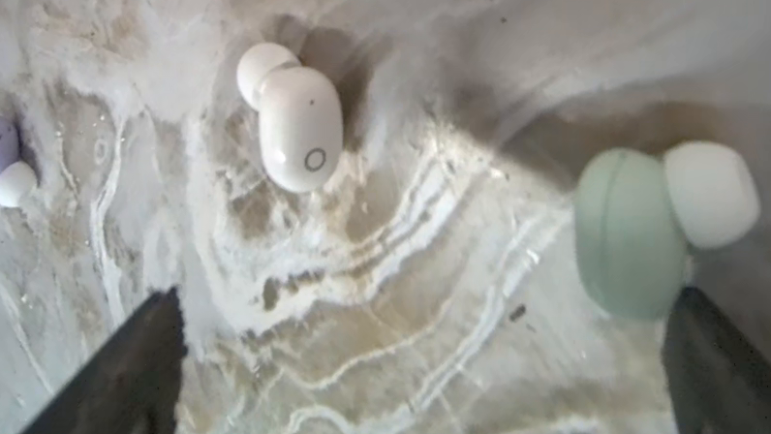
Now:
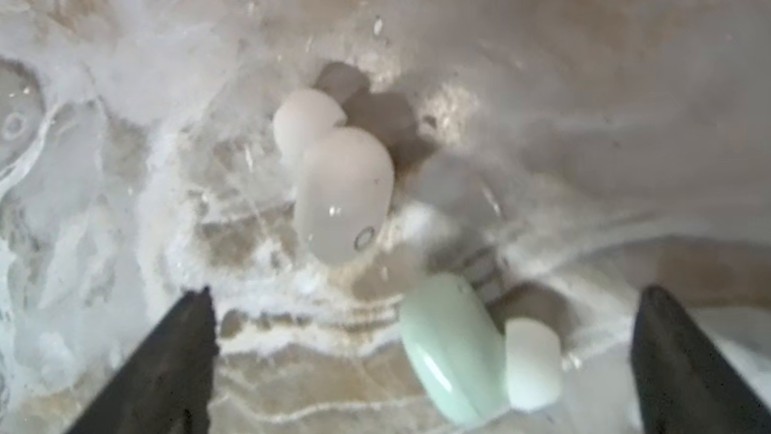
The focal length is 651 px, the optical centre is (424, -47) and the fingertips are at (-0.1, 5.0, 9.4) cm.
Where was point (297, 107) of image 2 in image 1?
[251, 60]
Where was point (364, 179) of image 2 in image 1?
[297, 105]
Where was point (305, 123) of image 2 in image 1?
[257, 73]
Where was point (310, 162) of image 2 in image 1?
[263, 98]
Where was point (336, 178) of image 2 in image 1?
[280, 104]
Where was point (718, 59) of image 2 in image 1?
out of view
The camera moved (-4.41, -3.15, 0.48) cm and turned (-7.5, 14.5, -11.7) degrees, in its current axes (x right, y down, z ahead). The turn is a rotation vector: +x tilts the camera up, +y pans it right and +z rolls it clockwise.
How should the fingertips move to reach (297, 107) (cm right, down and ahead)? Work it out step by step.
In image 1: (251, 60)
Lens distortion: small
With the camera's turn undone = (251, 60) rotated by (7.5, -14.5, 11.7) degrees = (49, -78)
Disparity in x = 49 − 297 = -248 px
Pixels from centre = 49 − 424 = -375 px
Depth = (focal length × move right − pixels from centre × move ahead) ÷ disparity = (651 × (-4.41) − (-375) × 0.48) ÷ (-248) = (-2870.91 − (-180)) ÷ (-248) = -2690.91 ÷ (-248) = 10.9 cm
Right of the camera ≈ -2.1 cm
Down from the camera ≈ 2.4 cm
Offset = (right, down, depth) − fingertips = (-2.1, 2.4, 10.9) − (-0.1, 5.0, 9.4) = (-2.0, -2.6, 1.5) cm
Would the fingertips close on that exact spot? no
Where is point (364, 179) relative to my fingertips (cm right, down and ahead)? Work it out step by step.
In image 1: (297, 105)
Lens distortion: small
With the camera's turn undone = (297, 105) rotated by (7.5, -14.5, 11.7) degrees = (96, -21)
Disparity in x = 96 − 364 = -268 px
Pixels from centre = 96 − 424 = -328 px
Depth = (focal length × move right − pixels from centre × move ahead) ÷ disparity = (651 × (-4.41) − (-328) × 0.48) ÷ (-268) = (-2870.91 − (-157.44)) ÷ (-268) = -2713.47 ÷ (-268) = 10.1 cm
Right of the camera ≈ -0.9 cm
Down from the camera ≈ 3.3 cm
Offset = (right, down, depth) − fingertips = (-0.9, 3.3, 10.1) − (-0.1, 5.0, 9.4) = (-0.8, -1.7, 0.7) cm
Would the fingertips close on that exact spot? maybe
